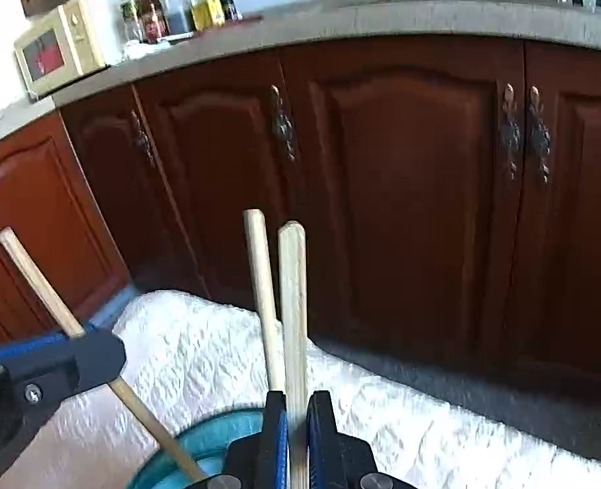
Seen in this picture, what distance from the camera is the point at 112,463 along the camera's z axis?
0.282 meters

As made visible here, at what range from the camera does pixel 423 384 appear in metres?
0.875

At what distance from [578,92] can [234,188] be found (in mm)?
686

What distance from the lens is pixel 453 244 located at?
2.276ft

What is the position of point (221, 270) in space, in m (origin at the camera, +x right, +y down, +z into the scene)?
(-0.208, 0.067, 1.071)

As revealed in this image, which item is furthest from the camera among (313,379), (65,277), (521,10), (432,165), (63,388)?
(65,277)

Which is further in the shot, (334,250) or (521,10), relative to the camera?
(334,250)

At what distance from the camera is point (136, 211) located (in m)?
1.113

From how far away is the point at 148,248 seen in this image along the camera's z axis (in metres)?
1.193

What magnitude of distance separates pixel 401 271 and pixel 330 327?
28.0cm

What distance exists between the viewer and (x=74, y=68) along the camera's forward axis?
1129 millimetres

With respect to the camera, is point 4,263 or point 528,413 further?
point 4,263

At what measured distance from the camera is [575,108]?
460 mm

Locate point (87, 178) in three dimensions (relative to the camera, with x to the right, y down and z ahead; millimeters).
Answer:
(-652, -224, 1141)

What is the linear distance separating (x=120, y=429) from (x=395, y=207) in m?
0.570

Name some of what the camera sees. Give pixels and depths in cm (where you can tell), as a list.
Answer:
- flat pale wooden stick (293,308)
- microwave (60,46): 110.2 cm

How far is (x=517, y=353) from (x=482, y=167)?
0.402 metres

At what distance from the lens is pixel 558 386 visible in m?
0.718
